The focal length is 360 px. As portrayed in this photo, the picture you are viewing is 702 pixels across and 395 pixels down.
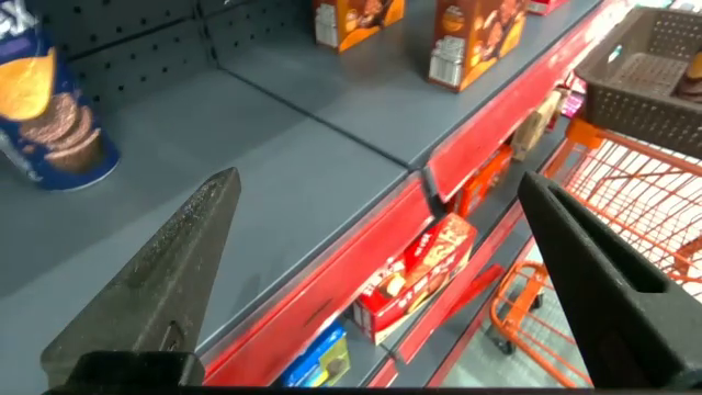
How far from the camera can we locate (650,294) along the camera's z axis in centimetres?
7.7

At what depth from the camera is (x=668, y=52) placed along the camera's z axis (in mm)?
662

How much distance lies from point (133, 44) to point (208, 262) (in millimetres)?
321

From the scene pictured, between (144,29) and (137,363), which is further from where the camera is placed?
(144,29)

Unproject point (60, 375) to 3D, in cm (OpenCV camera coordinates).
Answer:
(-5.1, 3.0, 6.3)

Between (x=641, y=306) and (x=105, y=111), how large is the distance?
0.40 meters

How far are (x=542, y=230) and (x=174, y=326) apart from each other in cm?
10.5

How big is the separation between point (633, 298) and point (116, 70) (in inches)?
15.54

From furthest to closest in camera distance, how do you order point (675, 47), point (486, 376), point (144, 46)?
point (486, 376) > point (675, 47) > point (144, 46)

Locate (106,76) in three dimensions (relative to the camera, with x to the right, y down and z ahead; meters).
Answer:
(-0.218, -0.116, 0.321)

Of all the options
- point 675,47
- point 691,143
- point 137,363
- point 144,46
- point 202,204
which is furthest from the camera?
point 675,47

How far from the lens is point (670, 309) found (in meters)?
0.07

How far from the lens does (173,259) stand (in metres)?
0.09

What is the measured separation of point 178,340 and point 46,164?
26.6 centimetres

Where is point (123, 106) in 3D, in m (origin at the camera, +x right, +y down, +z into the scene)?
(-0.216, -0.094, 0.342)

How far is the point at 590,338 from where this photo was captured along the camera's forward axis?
87 millimetres

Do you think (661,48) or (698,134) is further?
(661,48)

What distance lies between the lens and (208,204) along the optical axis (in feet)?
0.34

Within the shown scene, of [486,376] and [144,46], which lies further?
[486,376]

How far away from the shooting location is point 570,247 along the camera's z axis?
0.313 ft

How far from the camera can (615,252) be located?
0.09 m

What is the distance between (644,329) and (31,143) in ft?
1.13

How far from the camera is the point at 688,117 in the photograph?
17.29 inches
